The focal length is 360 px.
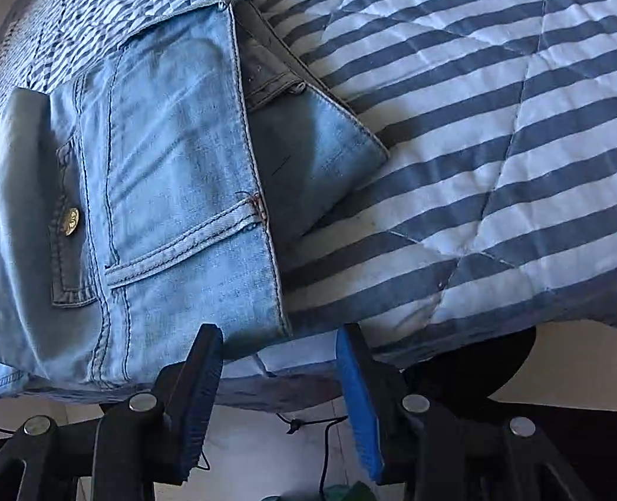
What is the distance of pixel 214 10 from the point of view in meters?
0.162

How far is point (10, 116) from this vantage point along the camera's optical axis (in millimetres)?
207

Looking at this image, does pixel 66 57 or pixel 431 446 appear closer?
pixel 431 446

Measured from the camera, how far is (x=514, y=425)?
0.069 m

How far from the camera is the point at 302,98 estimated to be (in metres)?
0.152

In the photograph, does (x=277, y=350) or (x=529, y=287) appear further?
(x=277, y=350)

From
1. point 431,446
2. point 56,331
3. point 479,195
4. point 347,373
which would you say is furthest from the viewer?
point 56,331

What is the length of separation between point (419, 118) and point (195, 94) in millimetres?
101

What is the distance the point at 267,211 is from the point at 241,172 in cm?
2.0

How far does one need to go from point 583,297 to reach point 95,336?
0.767 ft

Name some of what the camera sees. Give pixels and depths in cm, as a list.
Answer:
- bed (541,26): 12.2 cm
- round metal button (70,221): 19.6 cm

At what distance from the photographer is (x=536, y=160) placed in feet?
0.383

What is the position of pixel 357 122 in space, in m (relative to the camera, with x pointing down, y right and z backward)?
(-0.052, 0.021, -0.141)

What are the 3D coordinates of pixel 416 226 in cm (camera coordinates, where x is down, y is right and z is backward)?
(-0.9, 4.0, -13.2)

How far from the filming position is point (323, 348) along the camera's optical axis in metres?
0.139

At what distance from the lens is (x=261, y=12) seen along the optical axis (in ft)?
0.636

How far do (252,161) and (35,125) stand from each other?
0.219 m

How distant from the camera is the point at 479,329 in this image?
0.122 m
